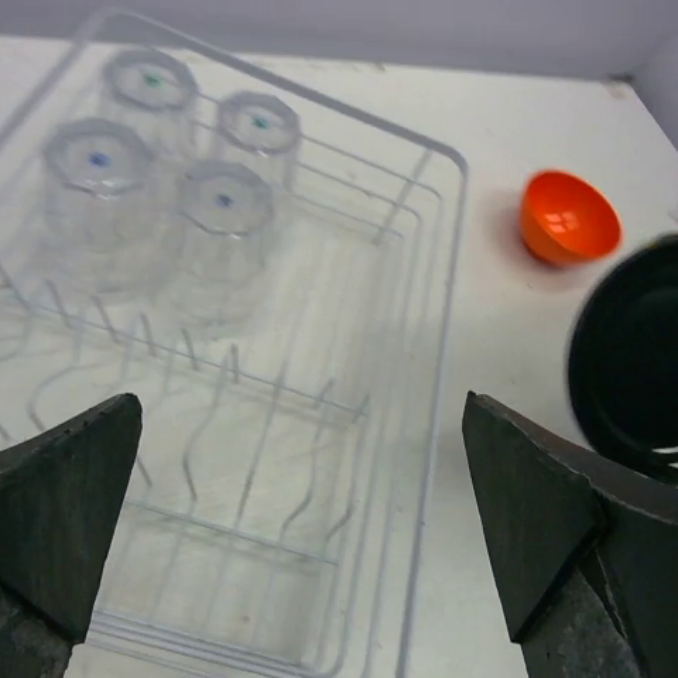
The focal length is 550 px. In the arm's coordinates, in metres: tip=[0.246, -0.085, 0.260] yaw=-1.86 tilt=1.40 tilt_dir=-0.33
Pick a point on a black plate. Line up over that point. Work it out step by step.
Black plate: pixel (667, 321)
Going straight down, the gripper lands at: (203, 578)
Error right in the picture ≈ 0.251 m
Error up in the picture ≈ 0.133 m
Picture right, in the arm's axes = (cos(yaw), sin(yaw)) = (cos(-1.86), sin(-1.86)) = (-0.285, -0.958)
Picture up, in the arm's axes = (-sin(yaw), cos(yaw)) = (0.958, -0.285)
Move = error right · picture right + error up · picture up = 0.251 · (-0.285, -0.958) + 0.133 · (0.958, -0.285) = (0.056, -0.278) m
New position = tip + move = (0.246, -0.085) + (0.056, -0.278) = (0.302, -0.363) m
Distance to move = √(0.056² + (-0.278)²) = 0.284 m
Lined up before moving (within 0.02 m)? 0.284 ≥ 0.02, so no
